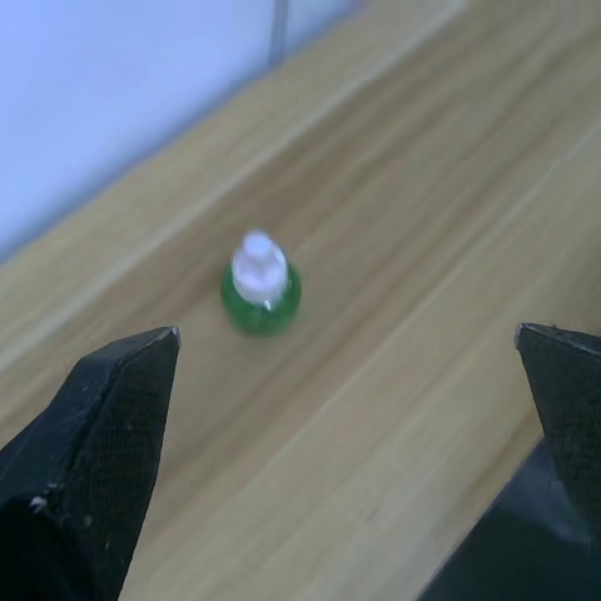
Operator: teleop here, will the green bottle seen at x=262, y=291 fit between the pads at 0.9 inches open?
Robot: No.
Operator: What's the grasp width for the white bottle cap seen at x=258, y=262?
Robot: Approximately 3.1 centimetres.
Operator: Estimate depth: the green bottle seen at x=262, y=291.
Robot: 28.6 centimetres or so.
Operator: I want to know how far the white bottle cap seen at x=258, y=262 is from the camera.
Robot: The camera is 26.9 centimetres from the white bottle cap seen at x=258, y=262.
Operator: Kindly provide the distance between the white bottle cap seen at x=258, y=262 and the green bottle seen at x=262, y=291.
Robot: Roughly 2.3 centimetres in a straight line.
